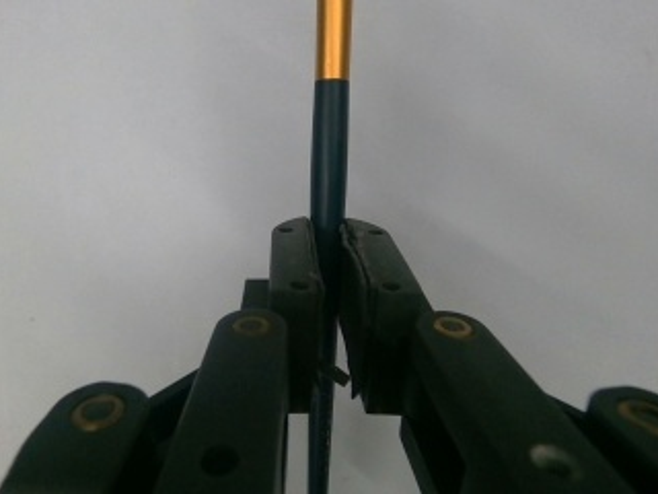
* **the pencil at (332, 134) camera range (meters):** 0.091
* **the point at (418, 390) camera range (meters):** 0.074
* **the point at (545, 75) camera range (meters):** 0.149
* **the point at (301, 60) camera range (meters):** 0.148
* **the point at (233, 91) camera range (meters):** 0.148
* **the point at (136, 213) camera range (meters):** 0.148
